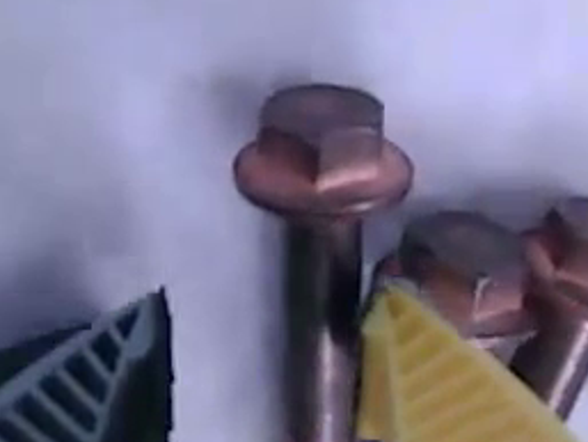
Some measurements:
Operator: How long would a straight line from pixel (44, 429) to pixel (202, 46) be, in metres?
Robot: The segment joining pixel (44, 429) and pixel (202, 46) has a length of 0.052m.
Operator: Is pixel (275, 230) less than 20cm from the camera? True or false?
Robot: True.
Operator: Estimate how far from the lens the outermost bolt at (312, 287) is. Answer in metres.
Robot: The estimated depth of the outermost bolt at (312, 287) from the camera is 0.136m.
